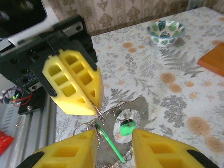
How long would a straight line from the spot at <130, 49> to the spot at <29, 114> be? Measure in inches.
15.3 in.
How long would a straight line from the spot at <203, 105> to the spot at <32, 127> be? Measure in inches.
16.6 in.
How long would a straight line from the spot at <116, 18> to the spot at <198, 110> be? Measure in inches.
21.9 in.
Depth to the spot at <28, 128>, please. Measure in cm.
34.6 cm.
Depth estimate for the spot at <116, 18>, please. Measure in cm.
67.0 cm.
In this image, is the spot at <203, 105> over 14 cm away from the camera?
Yes.
